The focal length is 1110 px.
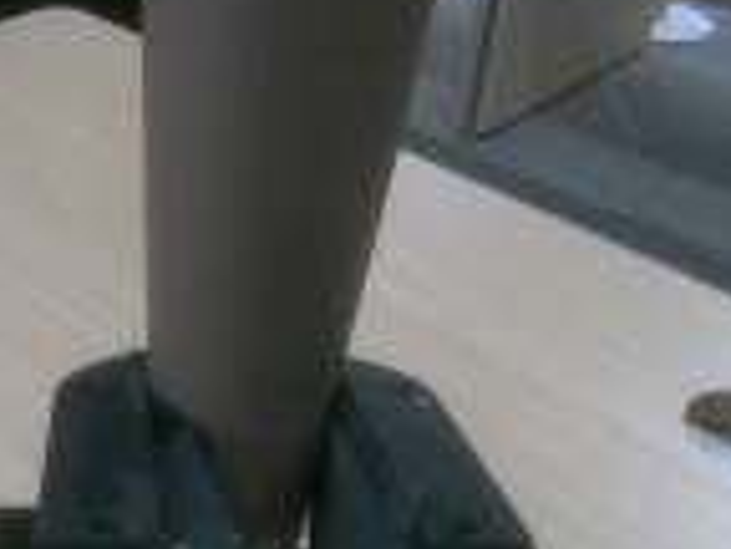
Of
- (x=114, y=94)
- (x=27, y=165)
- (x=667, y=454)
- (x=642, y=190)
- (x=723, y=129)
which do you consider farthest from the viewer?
(x=723, y=129)

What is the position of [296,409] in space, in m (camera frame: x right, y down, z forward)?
(-0.006, 0.011, 0.090)

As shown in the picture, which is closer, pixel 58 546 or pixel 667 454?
pixel 58 546

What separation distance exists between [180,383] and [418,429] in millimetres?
20

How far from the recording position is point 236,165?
7.5 centimetres

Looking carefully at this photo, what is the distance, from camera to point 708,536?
1.425ft

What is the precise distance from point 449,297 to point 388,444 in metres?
0.45

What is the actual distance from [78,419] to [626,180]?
6.427 ft

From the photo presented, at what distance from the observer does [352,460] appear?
0.09 meters

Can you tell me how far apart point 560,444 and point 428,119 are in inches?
65.62

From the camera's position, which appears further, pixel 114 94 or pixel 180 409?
pixel 114 94

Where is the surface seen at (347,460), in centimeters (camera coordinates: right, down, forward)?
(-0.2, 1.5, 9.1)

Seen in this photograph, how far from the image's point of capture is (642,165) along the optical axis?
203.6cm

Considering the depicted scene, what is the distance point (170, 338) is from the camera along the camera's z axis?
8.6cm

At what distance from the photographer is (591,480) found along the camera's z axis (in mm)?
451

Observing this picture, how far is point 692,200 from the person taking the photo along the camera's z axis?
1947mm

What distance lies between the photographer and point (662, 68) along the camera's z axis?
7.739 feet

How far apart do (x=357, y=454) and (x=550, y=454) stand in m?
0.38

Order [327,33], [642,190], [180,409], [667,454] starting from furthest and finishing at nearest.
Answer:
[642,190]
[667,454]
[180,409]
[327,33]

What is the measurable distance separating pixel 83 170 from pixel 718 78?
1.94m

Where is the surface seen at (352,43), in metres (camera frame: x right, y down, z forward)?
(-0.001, -0.014, 0.070)

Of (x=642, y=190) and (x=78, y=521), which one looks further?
(x=642, y=190)

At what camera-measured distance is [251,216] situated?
7.7 cm
